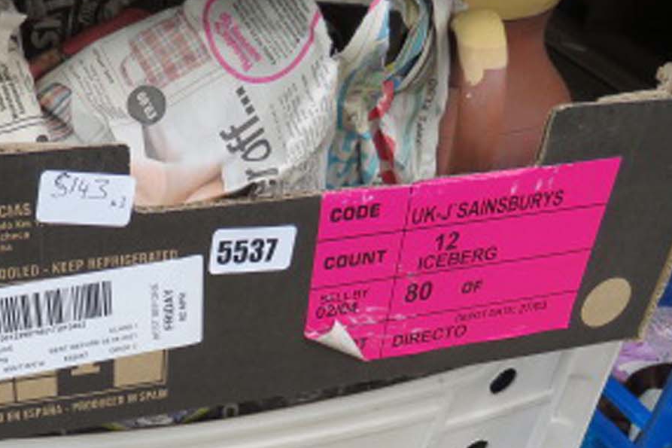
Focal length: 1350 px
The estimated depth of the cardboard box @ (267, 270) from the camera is 65.2 cm.
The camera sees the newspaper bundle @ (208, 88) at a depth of 69.7 cm.
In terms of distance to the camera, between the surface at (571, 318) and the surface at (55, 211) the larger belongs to the surface at (571, 318).
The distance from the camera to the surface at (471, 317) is 71.0 cm.
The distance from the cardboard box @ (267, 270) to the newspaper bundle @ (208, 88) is 11.1 cm.
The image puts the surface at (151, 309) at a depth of 64.8 cm.
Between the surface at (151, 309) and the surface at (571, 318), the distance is 24.4 cm.
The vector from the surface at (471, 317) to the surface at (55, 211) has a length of 23.9 cm.
